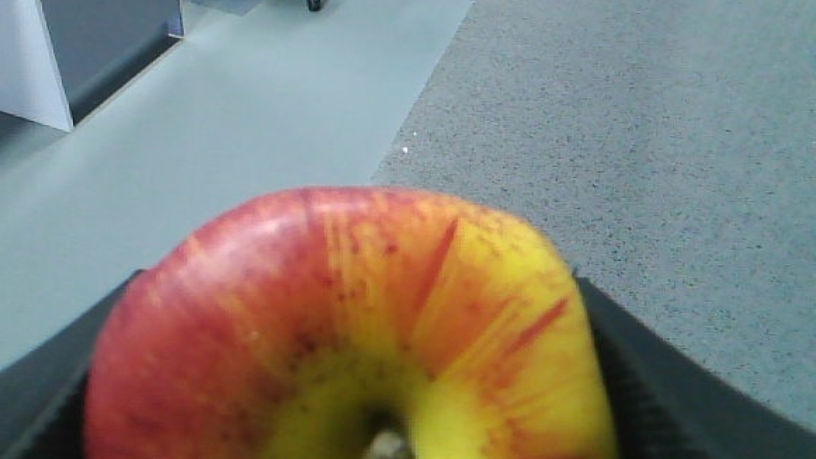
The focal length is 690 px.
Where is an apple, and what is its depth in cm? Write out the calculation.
Pixel: (346, 347)
Edge pixels: (96, 348), (593, 348)
Size in the image = 593 - 96 = 497 px
Real size ≈ 6.2 cm
Distance from the camera = focal length · real size / size in the image = 690 · 6.2 / 497 = 8.6 cm
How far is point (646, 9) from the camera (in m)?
1.056
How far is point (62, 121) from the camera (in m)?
2.079
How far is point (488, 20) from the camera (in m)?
1.006
